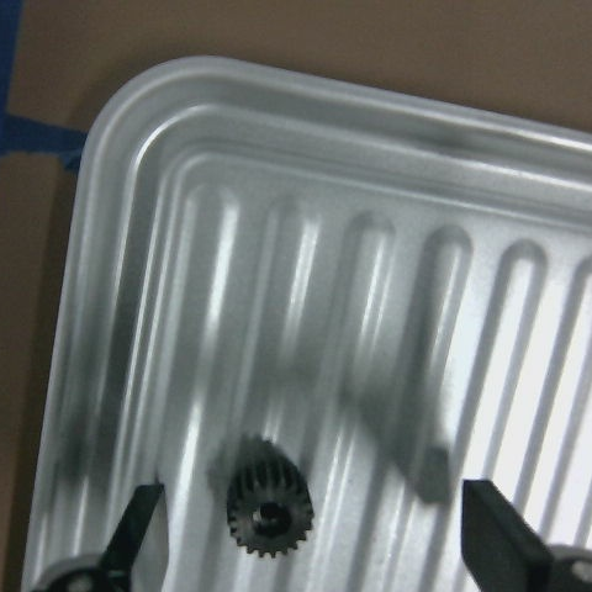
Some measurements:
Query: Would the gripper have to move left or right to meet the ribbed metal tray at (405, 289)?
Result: right
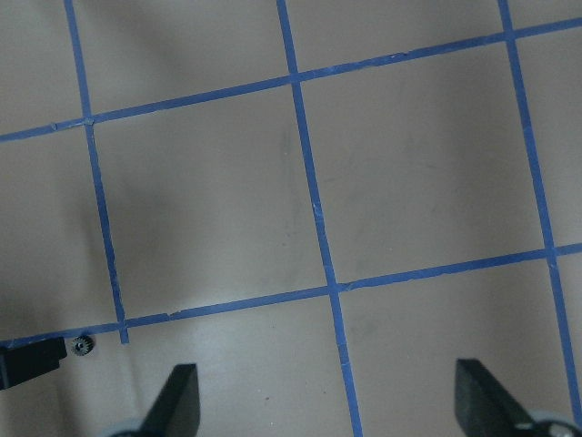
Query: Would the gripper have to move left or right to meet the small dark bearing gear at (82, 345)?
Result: left
